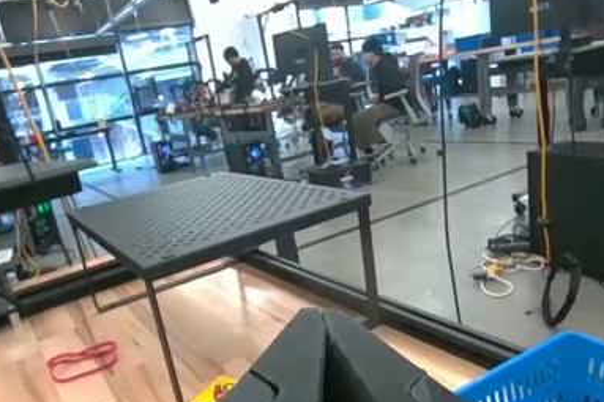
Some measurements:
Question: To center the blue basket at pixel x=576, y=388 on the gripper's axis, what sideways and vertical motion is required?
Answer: Right 188 millimetres, down 155 millimetres.

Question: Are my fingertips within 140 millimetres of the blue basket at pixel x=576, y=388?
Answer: No.

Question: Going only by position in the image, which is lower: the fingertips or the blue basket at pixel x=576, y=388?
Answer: The blue basket at pixel x=576, y=388.

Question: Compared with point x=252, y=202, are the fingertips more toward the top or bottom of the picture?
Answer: Bottom.

